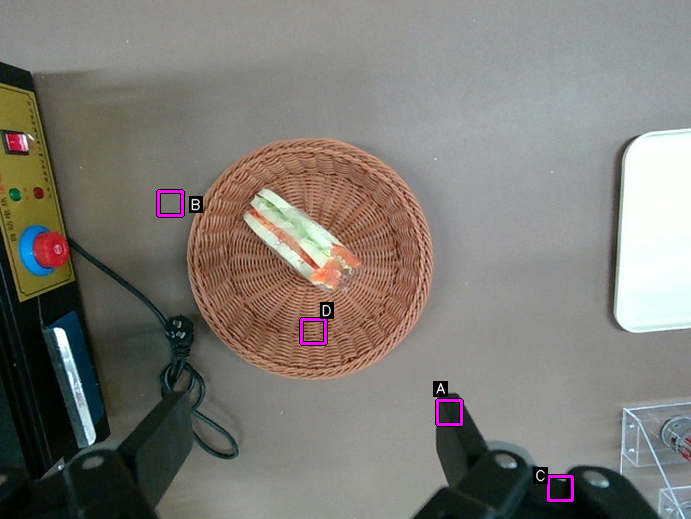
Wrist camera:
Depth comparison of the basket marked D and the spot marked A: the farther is the basket marked D.
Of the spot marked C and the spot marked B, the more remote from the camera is the spot marked B.
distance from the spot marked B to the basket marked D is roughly 25cm
